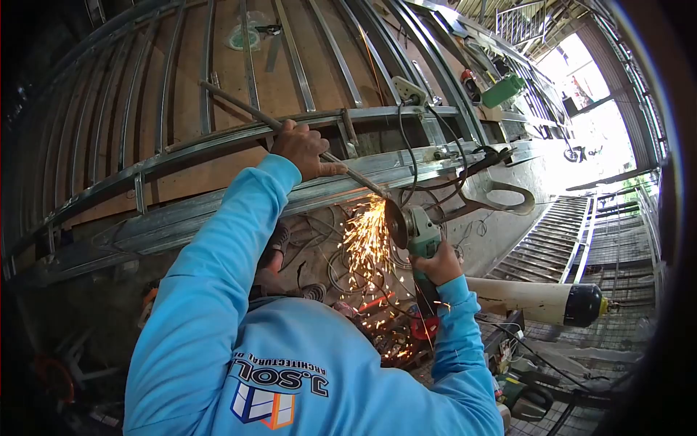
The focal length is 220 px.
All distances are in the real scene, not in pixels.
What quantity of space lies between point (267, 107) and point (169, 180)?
0.314 m

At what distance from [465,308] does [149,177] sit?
75.0 centimetres

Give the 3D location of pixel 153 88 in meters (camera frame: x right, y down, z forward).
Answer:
(-0.481, -0.319, 0.375)

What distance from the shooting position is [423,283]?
0.438 meters

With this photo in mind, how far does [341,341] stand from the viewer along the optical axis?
281 millimetres

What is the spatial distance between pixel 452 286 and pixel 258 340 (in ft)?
1.175

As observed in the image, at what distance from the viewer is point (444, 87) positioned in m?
0.592

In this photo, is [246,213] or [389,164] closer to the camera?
[246,213]

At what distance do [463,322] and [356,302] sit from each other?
0.934 m

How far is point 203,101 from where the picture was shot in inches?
15.32

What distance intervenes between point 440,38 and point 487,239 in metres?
1.556

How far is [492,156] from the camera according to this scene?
479mm

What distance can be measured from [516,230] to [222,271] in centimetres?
230.6

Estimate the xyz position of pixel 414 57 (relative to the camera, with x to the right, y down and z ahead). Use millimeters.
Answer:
(304, -587, 683)

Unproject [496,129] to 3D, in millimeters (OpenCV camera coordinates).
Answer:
(773, -385, 820)

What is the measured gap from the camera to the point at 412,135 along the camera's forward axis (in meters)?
0.681

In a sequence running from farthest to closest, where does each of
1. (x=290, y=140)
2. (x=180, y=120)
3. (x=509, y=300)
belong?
(x=509, y=300)
(x=180, y=120)
(x=290, y=140)

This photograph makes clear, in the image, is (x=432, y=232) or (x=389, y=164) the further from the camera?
(x=389, y=164)

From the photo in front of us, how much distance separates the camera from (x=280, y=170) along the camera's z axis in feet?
1.195

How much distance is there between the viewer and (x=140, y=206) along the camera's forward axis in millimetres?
320

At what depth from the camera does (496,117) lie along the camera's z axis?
784mm

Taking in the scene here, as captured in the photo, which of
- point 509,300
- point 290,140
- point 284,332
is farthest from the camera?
point 509,300
